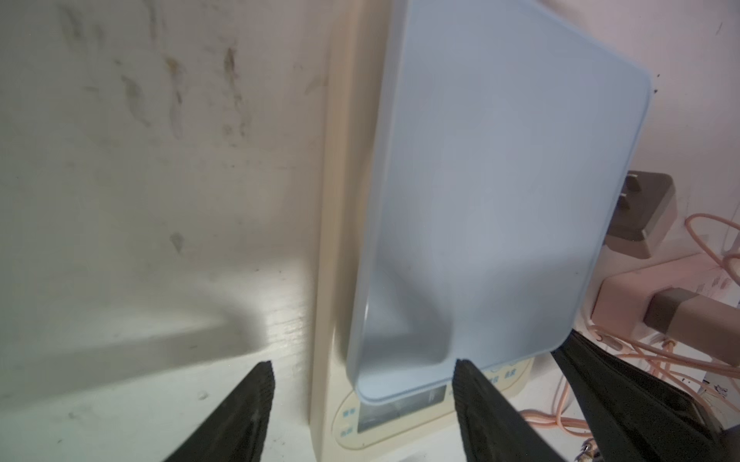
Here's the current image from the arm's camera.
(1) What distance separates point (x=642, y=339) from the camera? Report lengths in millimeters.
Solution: 206mm
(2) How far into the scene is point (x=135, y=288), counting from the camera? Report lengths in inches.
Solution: 3.1in
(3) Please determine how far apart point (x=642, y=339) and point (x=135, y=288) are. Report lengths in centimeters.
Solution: 32.4cm
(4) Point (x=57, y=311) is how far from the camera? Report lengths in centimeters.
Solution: 7.4cm
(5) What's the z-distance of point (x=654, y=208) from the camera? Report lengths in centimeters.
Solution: 15.7cm
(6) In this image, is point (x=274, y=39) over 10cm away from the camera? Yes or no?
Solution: no
